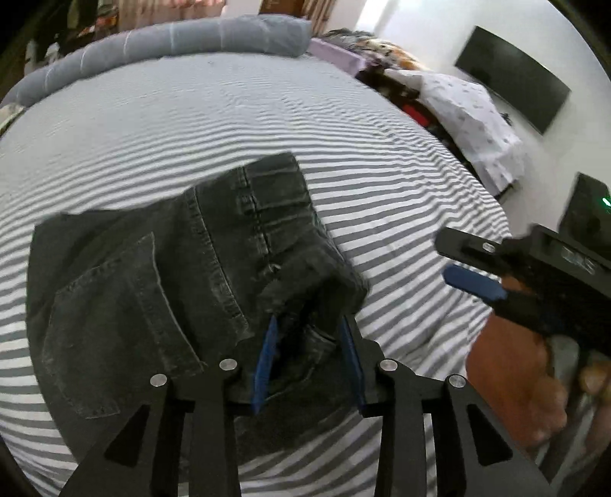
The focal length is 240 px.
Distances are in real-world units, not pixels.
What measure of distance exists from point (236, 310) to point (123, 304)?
0.091 m

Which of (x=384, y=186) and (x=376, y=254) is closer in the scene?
(x=376, y=254)

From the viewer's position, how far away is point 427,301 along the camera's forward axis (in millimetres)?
254

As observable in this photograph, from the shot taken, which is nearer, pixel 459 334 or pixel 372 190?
pixel 459 334

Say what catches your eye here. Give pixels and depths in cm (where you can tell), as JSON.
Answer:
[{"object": "dark pants", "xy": [172, 275]}, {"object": "striped bed", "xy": [382, 199], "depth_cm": 33.0}]

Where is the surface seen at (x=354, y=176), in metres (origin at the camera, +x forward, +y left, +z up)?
(0.337, -0.073, 0.125)

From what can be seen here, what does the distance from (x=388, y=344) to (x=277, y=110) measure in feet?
1.424

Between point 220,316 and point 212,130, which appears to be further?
point 212,130

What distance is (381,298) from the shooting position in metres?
0.236

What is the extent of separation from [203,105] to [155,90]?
0.578 ft

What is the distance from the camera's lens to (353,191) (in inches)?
12.42

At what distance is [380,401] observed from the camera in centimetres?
6.1

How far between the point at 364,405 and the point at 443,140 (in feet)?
5.877

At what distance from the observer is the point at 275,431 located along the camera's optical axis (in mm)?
136

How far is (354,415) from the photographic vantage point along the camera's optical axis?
158 mm

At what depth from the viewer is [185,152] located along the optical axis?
260 millimetres

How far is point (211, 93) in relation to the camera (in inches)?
14.69

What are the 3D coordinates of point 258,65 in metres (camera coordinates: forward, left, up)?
(0.580, 0.163, 0.649)
